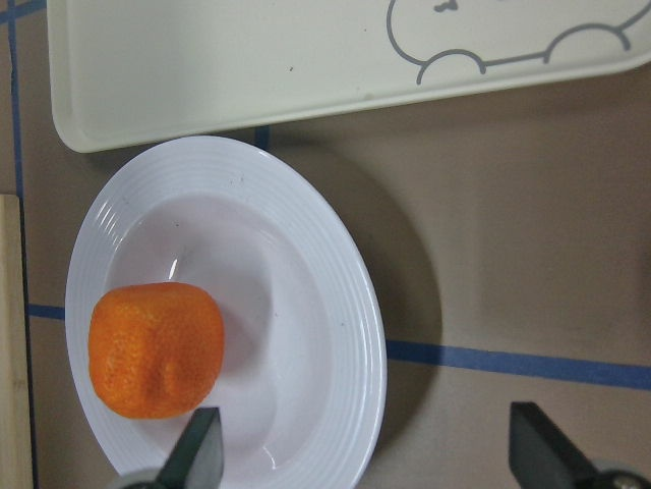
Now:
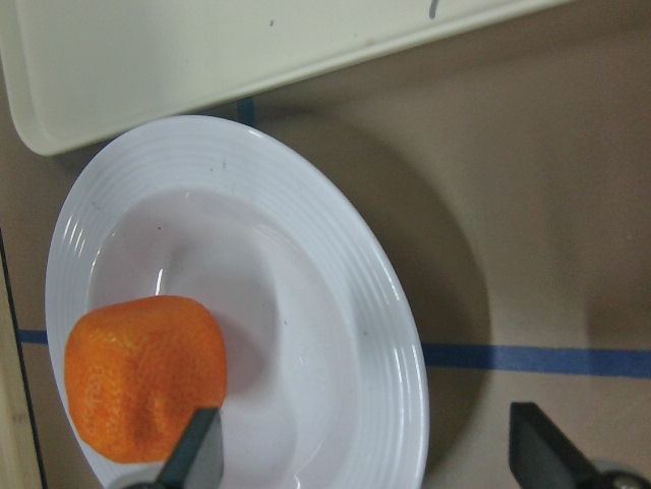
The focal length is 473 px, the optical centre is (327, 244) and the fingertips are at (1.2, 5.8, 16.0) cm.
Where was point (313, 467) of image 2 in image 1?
[287, 438]
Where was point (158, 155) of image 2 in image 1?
[185, 166]
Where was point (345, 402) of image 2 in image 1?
[319, 382]
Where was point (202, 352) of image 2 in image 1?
[207, 331]
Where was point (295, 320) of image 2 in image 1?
[285, 313]
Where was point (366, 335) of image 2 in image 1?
[343, 326]
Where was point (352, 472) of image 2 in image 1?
[319, 440]
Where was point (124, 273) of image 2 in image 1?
[142, 260]
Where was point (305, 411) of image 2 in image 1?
[285, 390]
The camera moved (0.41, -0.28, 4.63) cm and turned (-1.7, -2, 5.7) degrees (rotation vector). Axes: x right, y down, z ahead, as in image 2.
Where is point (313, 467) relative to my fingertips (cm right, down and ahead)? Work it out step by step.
Same point in image 1: (287, 438)
Lens distortion: small
With the camera's turn undone = (287, 438) rotated by (1.7, 2, -5.7) degrees = (322, 424)
Disparity in y = 424 - 467 = -43 px
Pixels from centre = 424 - 244 = 180 px
Depth = (focal length * move down - pixels from centre * move ahead) / disparity = (473 * (-0.28) - 180 * 4.63) / (-43) = (-132.44 - 833.4) / (-43) = -965.84 / (-43) = 22.5 cm
Right of the camera = (x - centre x) * depth / focal length = (313 - 327) * 22.5 / 473 = -0.7 cm
Down from the camera = (y - centre y) * depth / focal length = (467 - 244) * 22.5 / 473 = 10.6 cm
From the fingertips = (right, down, depth) - fingertips = (-0.7, 10.6, 22.5) - (1.2, 5.8, 16.0) = (-1.9, 4.8, 6.5) cm
If I closed now, would that point be between the fingertips? no
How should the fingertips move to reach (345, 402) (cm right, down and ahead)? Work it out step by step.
Same point in image 1: (319, 382)
Lens distortion: small
With the camera's turn undone = (319, 382) rotated by (1.7, 2, -5.7) degrees = (348, 366)
Disparity in y = 366 - 402 = -36 px
Pixels from centre = 366 - 244 = 122 px
Depth = (focal length * move down - pixels from centre * move ahead) / disparity = (473 * (-0.28) - 122 * 4.63) / (-36) = (-132.44 - 564.86) / (-36) = -697.3 / (-36) = 19.4 cm
Right of the camera = (x - centre x) * depth / focal length = (345 - 327) * 19.4 / 473 = 0.7 cm
Down from the camera = (y - centre y) * depth / focal length = (402 - 244) * 19.4 / 473 = 6.5 cm
From the fingertips = (right, down, depth) - fingertips = (0.7, 6.5, 19.4) - (1.2, 5.8, 16.0) = (-0.5, 0.7, 3.4) cm
If I closed now, would that point be between the fingertips? no
